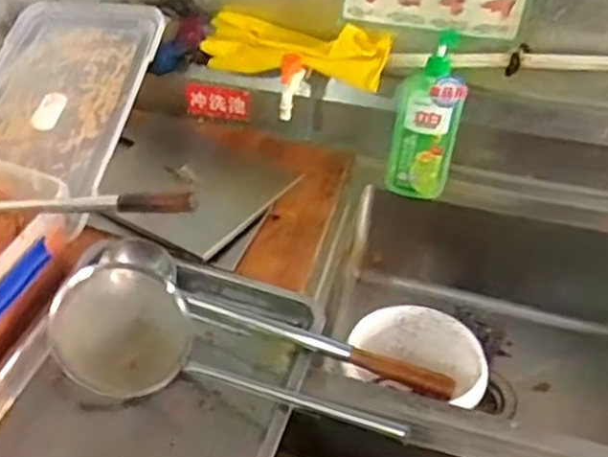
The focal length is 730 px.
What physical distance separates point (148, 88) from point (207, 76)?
115mm

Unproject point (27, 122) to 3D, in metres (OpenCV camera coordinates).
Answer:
(-0.421, -0.163, 1.073)

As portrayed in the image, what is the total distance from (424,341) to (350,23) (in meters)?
0.477

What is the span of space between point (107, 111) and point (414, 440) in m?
0.638

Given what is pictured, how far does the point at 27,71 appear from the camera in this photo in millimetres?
1143

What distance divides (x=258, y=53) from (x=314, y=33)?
89mm

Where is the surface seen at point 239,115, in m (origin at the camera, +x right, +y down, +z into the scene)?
(-0.112, -0.195, 1.262)

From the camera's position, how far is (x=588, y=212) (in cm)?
112.3

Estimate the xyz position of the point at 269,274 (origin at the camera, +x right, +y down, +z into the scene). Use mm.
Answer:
(-51, 67, 1061)

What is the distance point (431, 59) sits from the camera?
1029 mm

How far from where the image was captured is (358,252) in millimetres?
1259

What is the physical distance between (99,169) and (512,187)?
629 millimetres

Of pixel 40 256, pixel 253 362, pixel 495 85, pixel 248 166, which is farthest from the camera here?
pixel 248 166

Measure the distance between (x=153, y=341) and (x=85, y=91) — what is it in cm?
44.0

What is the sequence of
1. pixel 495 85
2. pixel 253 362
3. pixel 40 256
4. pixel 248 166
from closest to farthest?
pixel 40 256 < pixel 253 362 < pixel 495 85 < pixel 248 166

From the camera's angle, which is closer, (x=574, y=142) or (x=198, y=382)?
(x=198, y=382)

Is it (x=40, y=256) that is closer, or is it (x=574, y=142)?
(x=40, y=256)

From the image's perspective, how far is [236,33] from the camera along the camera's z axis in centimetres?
114.3

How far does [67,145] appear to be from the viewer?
1.064m

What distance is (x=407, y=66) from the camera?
1.075 metres

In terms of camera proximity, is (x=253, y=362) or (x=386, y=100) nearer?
(x=253, y=362)

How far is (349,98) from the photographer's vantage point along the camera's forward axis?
1151 mm

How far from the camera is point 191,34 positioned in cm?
113.8
